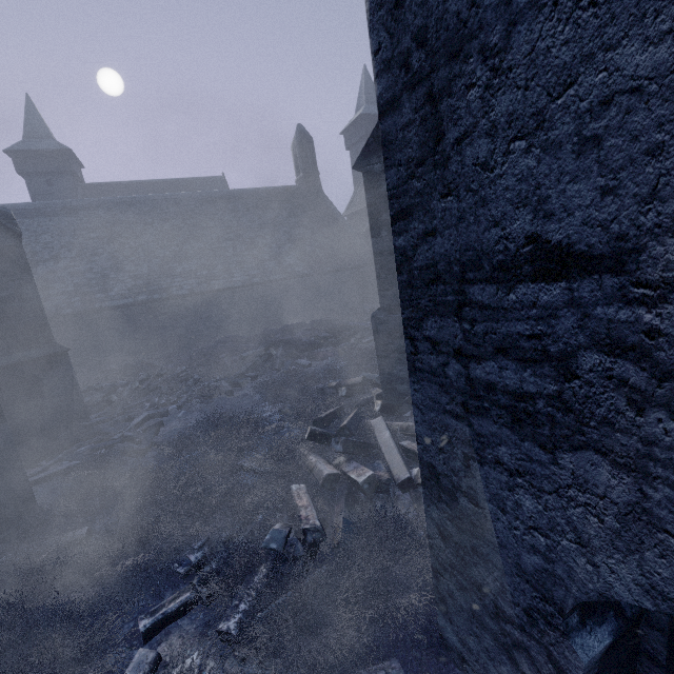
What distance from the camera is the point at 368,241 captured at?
90.3 ft

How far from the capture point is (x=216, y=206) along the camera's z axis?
21688 millimetres

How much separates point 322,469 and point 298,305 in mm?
15439

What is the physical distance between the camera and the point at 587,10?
102 cm

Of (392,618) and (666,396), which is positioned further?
(392,618)

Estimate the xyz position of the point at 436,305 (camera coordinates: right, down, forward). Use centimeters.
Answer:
(57, -18, 195)

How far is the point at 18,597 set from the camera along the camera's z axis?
3568 mm

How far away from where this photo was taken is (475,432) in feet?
6.20

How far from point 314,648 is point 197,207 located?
23138 mm

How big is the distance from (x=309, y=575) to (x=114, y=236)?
2089 centimetres

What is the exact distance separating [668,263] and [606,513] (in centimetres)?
97

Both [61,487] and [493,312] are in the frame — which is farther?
[61,487]

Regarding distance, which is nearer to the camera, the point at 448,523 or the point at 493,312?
the point at 493,312

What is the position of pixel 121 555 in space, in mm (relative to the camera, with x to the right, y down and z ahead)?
(-2533, 2570, 3963)

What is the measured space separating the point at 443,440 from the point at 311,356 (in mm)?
10133

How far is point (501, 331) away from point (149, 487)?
588 cm

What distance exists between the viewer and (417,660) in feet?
8.80

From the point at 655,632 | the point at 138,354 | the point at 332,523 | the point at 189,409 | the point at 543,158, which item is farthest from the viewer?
the point at 138,354

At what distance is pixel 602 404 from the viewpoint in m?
1.24

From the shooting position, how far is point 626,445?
1196 millimetres

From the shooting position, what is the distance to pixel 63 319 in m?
15.1

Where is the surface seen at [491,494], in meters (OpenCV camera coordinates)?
(0.86, 0.88, 1.89)

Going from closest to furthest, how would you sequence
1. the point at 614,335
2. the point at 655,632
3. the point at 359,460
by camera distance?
1. the point at 614,335
2. the point at 655,632
3. the point at 359,460
